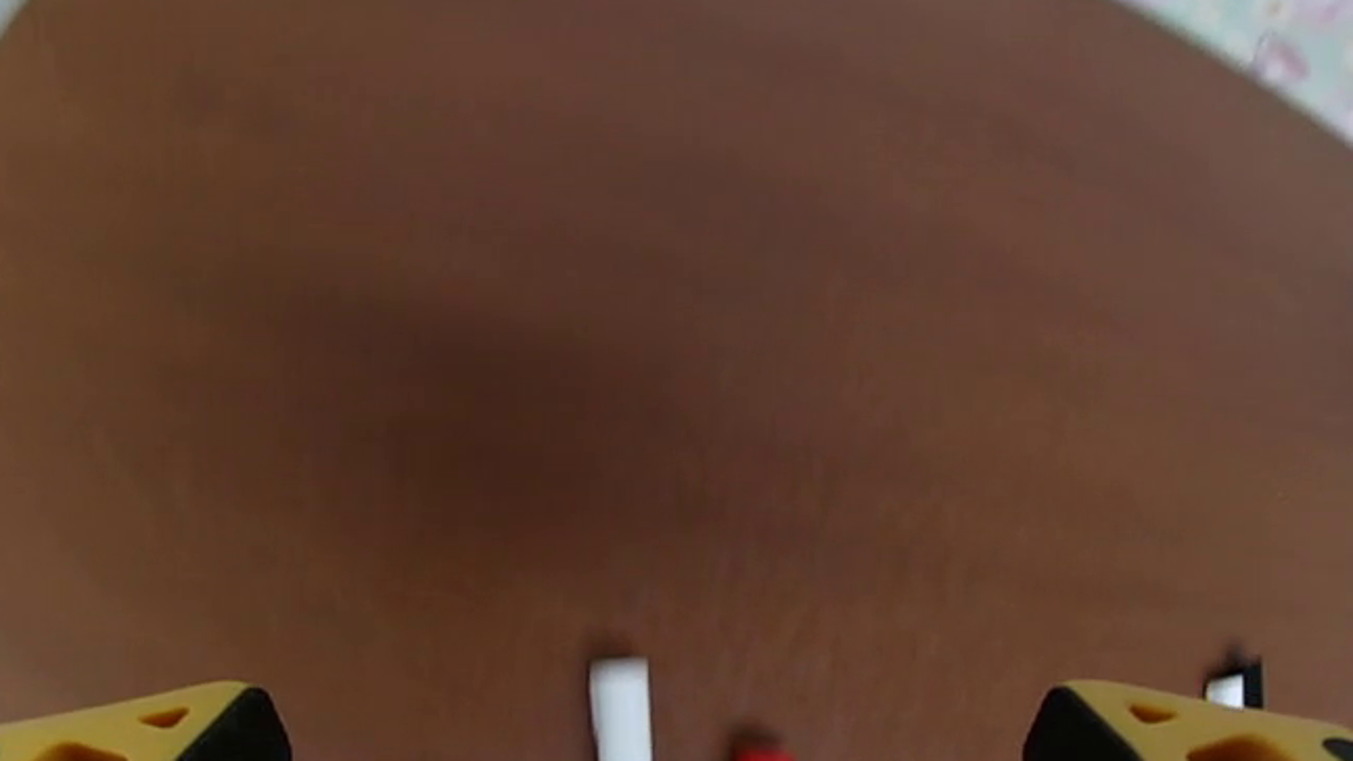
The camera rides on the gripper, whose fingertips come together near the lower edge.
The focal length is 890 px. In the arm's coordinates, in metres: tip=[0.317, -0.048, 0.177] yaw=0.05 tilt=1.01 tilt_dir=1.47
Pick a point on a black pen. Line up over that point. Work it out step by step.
Black pen: at (617, 682)
Spot straight below the gripper: (541, 745)
Error right in the image ~ 0.020 m
Error up in the image ~ 0.019 m
Image right, in the arm's axes = (cos(yaw), sin(yaw)) = (cos(0.05), sin(0.05)) = (0.999, 0.050)
Image up, in the arm's axes = (-sin(yaw), cos(yaw)) = (-0.050, 0.999)
Move = error right * image right + error up * image up = 0.020 * (0.999, 0.050) + 0.019 * (-0.050, 0.999) = (0.019, 0.020) m
New position = tip + move = (0.317, -0.048) + (0.019, 0.020) = (0.336, -0.028) m
Length of the move = sqrt(0.019**2 + 0.020**2) = 0.028 m
Lined up already (within 0.02 m)? 0.028 >= 0.02, so no
